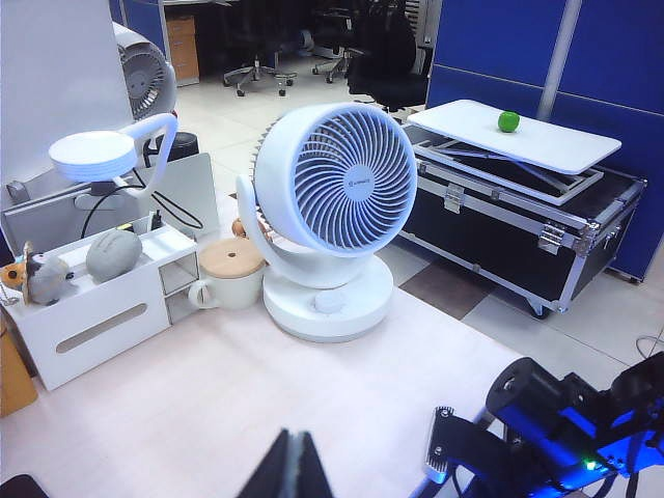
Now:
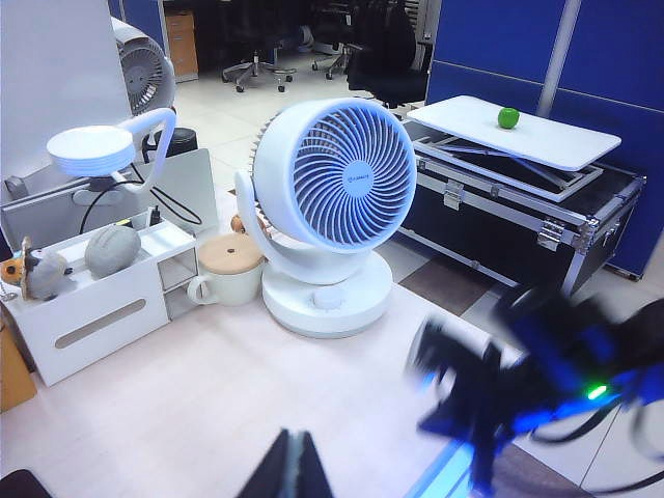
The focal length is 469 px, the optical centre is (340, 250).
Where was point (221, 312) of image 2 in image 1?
[222, 317]
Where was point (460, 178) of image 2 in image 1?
[461, 182]
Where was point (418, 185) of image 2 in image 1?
[419, 188]
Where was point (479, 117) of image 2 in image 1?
[480, 121]
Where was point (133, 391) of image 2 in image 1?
[134, 396]
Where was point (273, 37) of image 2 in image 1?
[274, 42]
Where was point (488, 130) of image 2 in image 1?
[488, 134]
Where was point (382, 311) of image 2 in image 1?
[383, 315]
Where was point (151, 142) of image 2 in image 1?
[153, 146]
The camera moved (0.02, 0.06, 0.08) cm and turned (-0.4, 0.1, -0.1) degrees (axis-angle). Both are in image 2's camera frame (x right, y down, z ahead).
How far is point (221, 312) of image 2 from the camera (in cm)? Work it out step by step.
Match in image 1: (222, 317)
Lens distortion: small
Corrected for the turn = (222, 317) rotated by (0.4, -0.1, 0.1) degrees = (221, 313)
Shift in y = 313 − 312 = 1 px, too small to triangulate
Depth ≈ 73.1 cm
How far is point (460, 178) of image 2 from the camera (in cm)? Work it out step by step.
Match in image 1: (461, 182)
Lens distortion: small
Corrected for the turn = (461, 182) rotated by (0.4, -0.1, 0.1) degrees = (460, 179)
Shift in y = 179 − 178 = 1 px, too small to triangulate
Depth ≈ 186.3 cm
